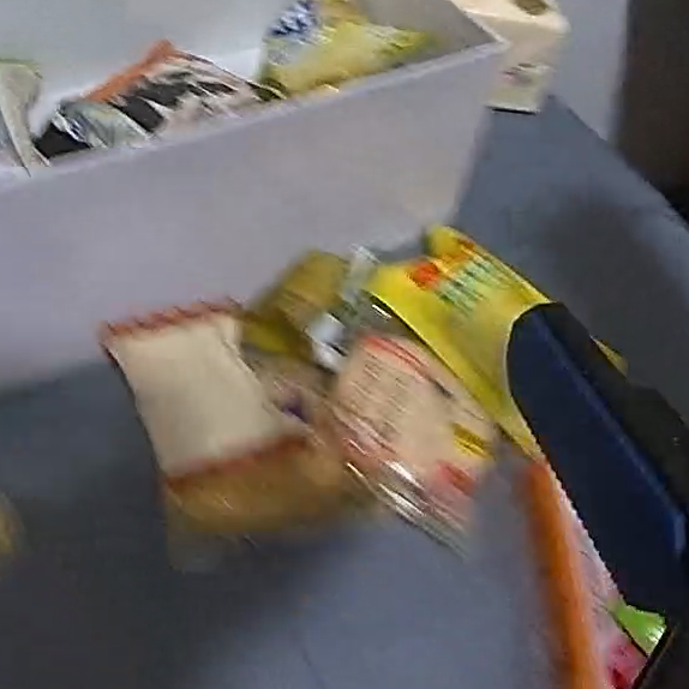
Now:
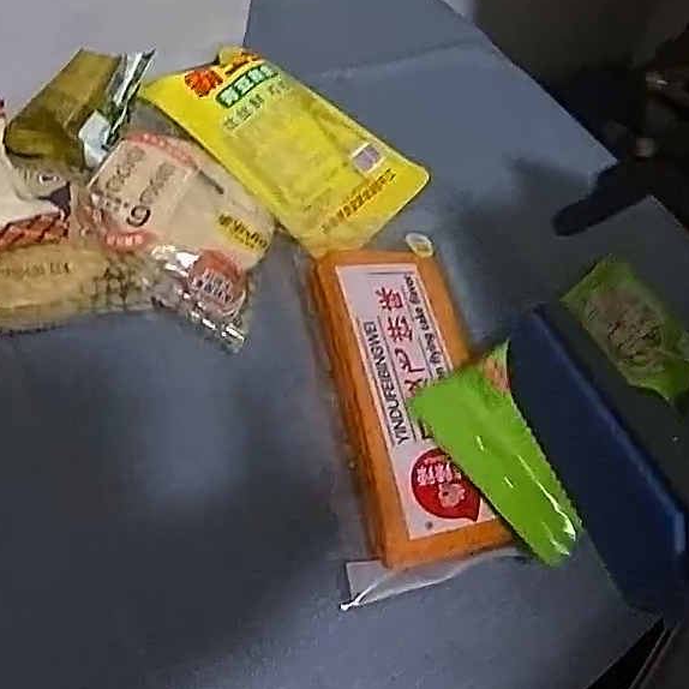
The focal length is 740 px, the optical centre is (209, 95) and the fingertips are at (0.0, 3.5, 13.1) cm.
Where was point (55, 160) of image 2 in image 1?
[287, 358]
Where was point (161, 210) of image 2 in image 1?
[400, 425]
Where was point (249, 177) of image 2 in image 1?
[471, 378]
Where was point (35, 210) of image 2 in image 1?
[280, 425]
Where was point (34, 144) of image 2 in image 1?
[266, 342]
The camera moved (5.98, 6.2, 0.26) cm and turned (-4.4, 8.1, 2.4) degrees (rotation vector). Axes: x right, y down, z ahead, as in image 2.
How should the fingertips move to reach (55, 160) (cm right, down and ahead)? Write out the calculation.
In image 1: (287, 358)
Lens distortion: small
With the camera's turn undone = (287, 358) rotated by (4.4, -8.1, -2.4) degrees = (191, 293)
Parallax in x = 191 - 55 = 136 px
Pixels from centre = 191 - 209 = -18 px
Depth = (focal length * move right - pixels from centre * move ahead) / parallax = (740 * 5.98 - (-18) * 0.26) / 136 = (4425.2 - (-4.68)) / 136 = 4429.88 / 136 = 32.6 cm
Right of the camera = (x - centre x) * depth / focal length = (55 - 209) * 32.6 / 740 = -6.8 cm
Down from the camera = (y - centre y) * depth / focal length = (160 - 95) * 32.6 / 740 = 2.9 cm
Offset = (right, down, depth) - fingertips = (-6.8, 2.9, 32.6) - (0.0, 3.5, 13.1) = (-6.8, -0.6, 19.5) cm
Between the fingers? no
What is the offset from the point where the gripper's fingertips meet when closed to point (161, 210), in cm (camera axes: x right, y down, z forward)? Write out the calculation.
In image 1: (400, 425)
Lens distortion: too large to triangulate
Depth ≈ 27.3 cm
Right of the camera = (x - centre x) * depth / focal length = (161 - 209) * 27.3 / 740 = -1.8 cm
Down from the camera = (y - centre y) * depth / focal length = (210 - 95) * 27.3 / 740 = 4.2 cm
Offset = (right, down, depth) - fingertips = (-1.8, 4.2, 27.3) - (0.0, 3.5, 13.1) = (-1.8, 0.7, 14.2) cm
Between the fingers? no
